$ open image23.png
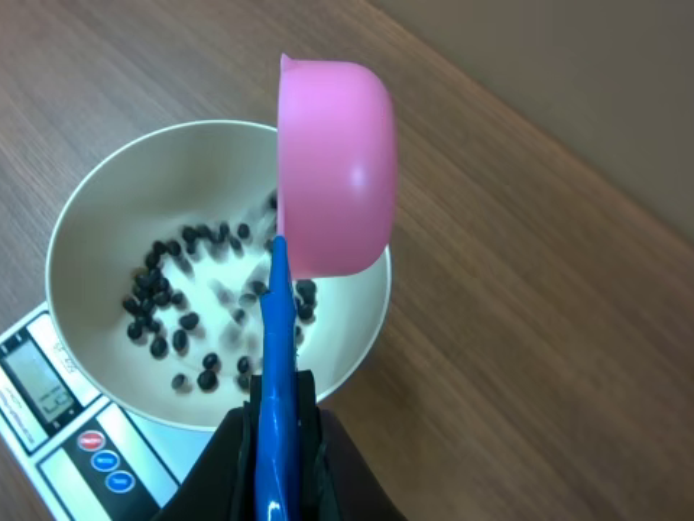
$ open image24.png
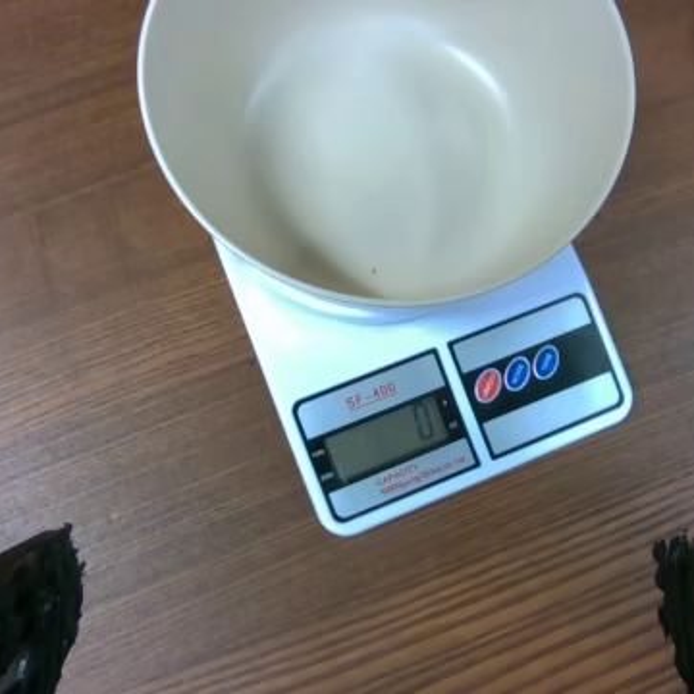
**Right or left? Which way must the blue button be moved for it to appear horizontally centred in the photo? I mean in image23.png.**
right

